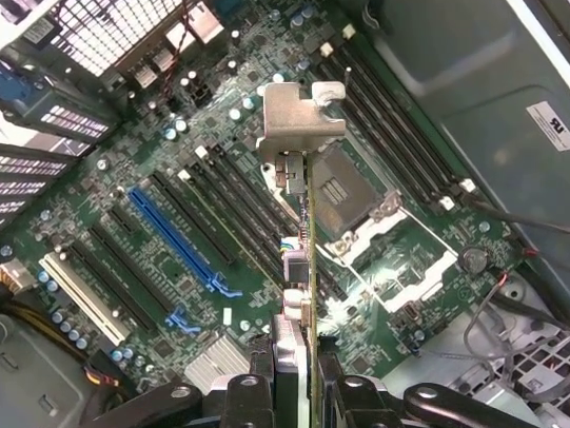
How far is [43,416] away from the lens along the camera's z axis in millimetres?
249

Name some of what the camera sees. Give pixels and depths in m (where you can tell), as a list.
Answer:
- gpu [299,170]
- motherboard [196,217]: 0.309 m

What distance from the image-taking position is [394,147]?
0.321 metres

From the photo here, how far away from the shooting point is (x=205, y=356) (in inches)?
12.46

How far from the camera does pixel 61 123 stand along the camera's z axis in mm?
236

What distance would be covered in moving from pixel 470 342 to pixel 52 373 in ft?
1.086

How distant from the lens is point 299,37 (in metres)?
0.313

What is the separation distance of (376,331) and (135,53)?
0.896 feet

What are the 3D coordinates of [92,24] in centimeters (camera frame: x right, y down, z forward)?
(-10.3, -10.1, 21.8)

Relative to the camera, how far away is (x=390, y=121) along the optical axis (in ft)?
1.049

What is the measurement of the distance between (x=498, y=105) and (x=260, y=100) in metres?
0.159

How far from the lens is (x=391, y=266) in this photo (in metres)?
0.330

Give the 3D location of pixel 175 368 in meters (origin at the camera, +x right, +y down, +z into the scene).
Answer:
(-0.087, 0.123, 0.322)

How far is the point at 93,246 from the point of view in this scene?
311mm

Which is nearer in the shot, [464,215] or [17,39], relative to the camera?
[17,39]

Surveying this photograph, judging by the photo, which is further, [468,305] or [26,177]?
[468,305]

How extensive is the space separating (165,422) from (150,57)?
10.34 inches

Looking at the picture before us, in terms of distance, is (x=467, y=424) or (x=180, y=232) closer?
(x=467, y=424)
